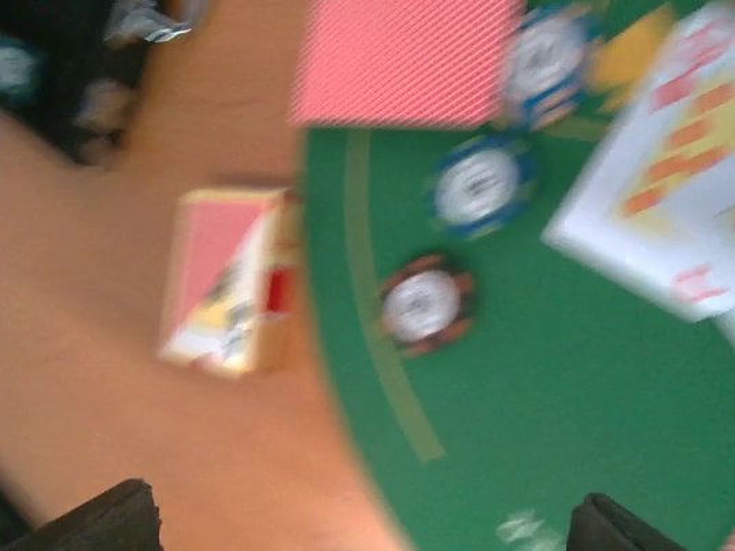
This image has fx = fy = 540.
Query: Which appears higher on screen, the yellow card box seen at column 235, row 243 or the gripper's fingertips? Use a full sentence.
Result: The yellow card box seen at column 235, row 243 is higher in the shot.
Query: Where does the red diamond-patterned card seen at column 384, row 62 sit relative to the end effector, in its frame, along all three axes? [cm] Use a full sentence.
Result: Relative to the gripper's fingertips, the red diamond-patterned card seen at column 384, row 62 is positioned 0.5 cm right, 7.5 cm up and 19.7 cm forward.
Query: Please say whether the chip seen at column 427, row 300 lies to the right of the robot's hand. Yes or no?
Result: Yes
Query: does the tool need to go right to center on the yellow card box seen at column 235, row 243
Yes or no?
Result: No
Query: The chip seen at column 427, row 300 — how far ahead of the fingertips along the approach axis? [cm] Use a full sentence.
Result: To be level with the chip seen at column 427, row 300, the gripper must still advance 13.6 cm.
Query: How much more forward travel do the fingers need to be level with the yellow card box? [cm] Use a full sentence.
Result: The forward offset of the yellow card box from the gripper's fingertips along the approach axis is 19.4 cm.
